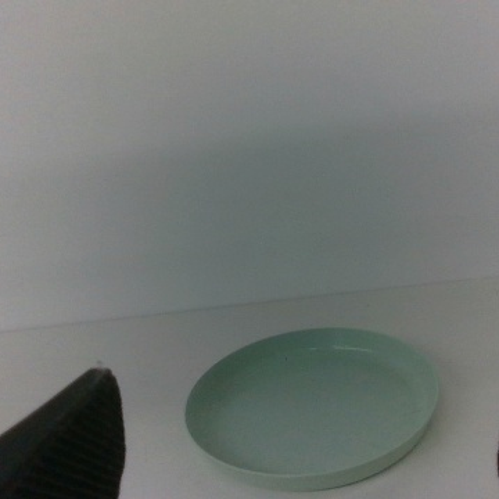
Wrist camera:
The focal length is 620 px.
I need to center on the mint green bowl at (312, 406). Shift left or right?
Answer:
right
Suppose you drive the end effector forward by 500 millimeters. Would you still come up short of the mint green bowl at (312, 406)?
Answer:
nope
